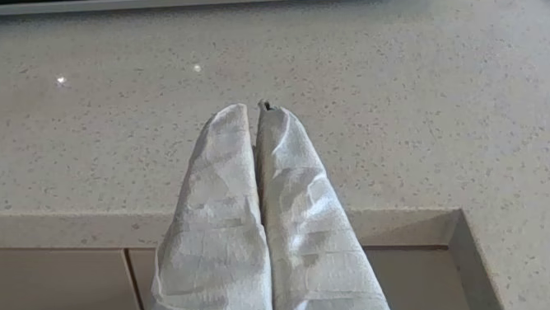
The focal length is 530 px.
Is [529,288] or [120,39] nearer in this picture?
[529,288]

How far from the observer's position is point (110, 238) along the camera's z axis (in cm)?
33.7

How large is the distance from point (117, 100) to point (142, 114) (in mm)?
27

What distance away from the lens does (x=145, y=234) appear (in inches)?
13.24

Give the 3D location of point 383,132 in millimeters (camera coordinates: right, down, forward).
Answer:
(71, -15, 368)

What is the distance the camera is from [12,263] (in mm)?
353

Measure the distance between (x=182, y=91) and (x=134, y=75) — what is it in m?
0.045

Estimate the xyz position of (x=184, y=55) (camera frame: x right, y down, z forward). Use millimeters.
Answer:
(-73, -80, 424)

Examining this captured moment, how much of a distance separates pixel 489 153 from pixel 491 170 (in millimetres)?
13

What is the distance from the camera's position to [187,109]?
1.252 feet

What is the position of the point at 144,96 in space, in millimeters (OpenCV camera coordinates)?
(-97, -44, 392)

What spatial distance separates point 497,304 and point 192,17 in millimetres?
316

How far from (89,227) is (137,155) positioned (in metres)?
0.058

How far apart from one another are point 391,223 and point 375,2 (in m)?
0.216

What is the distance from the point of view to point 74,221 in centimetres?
32.6

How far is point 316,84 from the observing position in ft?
1.310

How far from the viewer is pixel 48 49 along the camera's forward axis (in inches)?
16.92

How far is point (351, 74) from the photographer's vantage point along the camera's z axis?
0.406 m

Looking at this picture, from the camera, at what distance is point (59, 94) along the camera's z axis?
393 mm

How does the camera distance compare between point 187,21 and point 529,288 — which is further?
point 187,21

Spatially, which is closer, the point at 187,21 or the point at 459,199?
the point at 459,199
